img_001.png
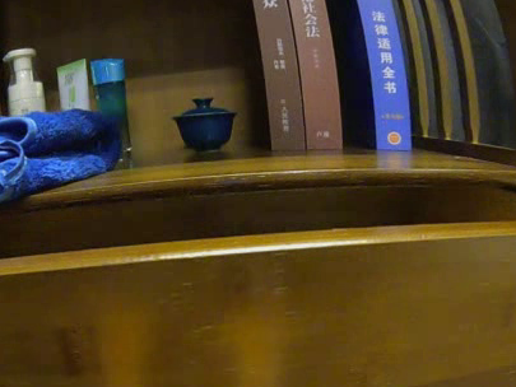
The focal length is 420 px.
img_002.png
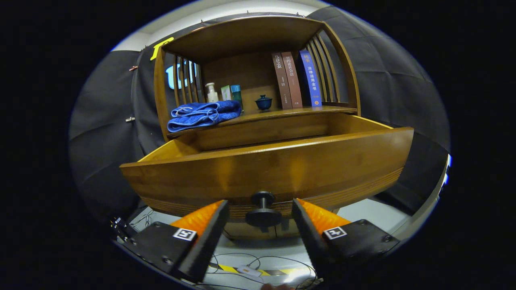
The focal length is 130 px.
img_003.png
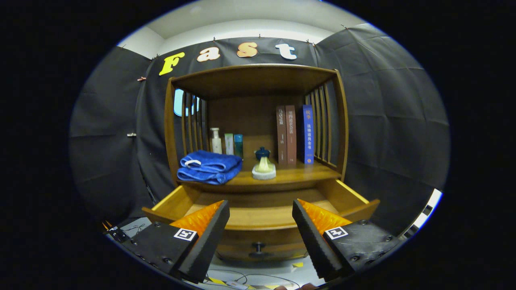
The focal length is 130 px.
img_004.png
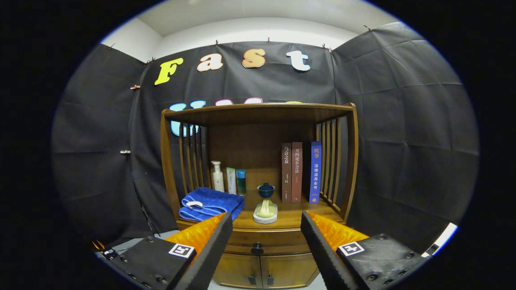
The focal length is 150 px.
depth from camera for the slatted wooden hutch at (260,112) 41.5 cm
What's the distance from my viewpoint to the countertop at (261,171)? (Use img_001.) 25.2 cm
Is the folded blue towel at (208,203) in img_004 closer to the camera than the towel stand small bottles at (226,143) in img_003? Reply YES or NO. YES
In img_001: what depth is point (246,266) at 12.3 cm
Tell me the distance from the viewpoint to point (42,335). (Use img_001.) 11.5 cm
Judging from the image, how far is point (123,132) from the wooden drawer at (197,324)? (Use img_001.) 38.7 cm
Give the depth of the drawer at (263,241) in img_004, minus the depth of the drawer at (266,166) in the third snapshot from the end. 21.5 cm
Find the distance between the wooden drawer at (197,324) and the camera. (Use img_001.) 12.3 cm
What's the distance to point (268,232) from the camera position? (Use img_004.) 34.7 cm
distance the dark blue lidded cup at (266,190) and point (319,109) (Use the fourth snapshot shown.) 40.6 cm
